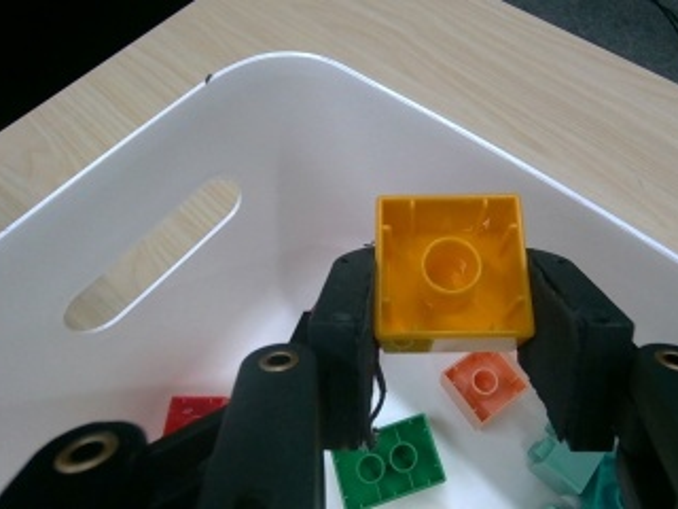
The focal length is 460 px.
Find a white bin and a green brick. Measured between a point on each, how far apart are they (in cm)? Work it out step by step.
White bin: at (119, 227), depth ~ 16.5 cm
Green brick: at (388, 465), depth ~ 21.4 cm
Gap across the image ~ 14.4 cm
Depth gap = 21.4 - 16.5 = 4.9 cm
Straight-line distance = sqrt(gap across the image**2 + depth gap**2) = sqrt(14.4**2 + 4.9**2) = 15.2 cm
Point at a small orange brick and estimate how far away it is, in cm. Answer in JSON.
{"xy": [482, 384], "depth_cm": 23.3}
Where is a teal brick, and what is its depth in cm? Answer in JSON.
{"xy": [564, 467], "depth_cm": 20.1}
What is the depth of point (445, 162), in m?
0.162
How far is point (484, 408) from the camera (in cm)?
22.8
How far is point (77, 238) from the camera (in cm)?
15.5
